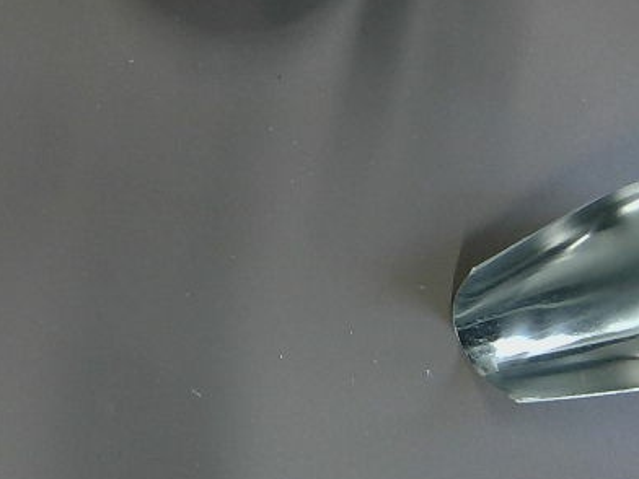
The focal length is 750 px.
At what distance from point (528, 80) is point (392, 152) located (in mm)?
83

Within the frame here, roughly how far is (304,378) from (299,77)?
15.7 cm

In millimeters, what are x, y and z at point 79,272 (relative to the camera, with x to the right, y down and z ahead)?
(-124, 17, 386)

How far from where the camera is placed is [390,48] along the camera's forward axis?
39.8 cm

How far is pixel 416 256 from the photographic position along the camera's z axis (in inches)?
15.66

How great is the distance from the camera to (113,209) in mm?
388

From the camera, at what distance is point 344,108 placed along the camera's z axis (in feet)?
1.299

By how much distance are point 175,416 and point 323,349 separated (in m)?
0.083

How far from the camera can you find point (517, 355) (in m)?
0.388

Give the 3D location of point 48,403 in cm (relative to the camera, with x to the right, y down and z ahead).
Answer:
(-13.9, 8.4, 38.5)

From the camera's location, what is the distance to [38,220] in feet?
1.263

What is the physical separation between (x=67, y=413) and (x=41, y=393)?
0.017m

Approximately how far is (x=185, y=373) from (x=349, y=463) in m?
0.096

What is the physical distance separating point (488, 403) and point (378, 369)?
2.31 inches

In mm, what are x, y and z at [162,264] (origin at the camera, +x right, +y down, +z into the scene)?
(-82, 13, 389)

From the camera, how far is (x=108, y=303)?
387mm

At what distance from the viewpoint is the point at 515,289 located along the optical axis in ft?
1.256

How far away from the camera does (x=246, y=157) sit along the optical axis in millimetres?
392
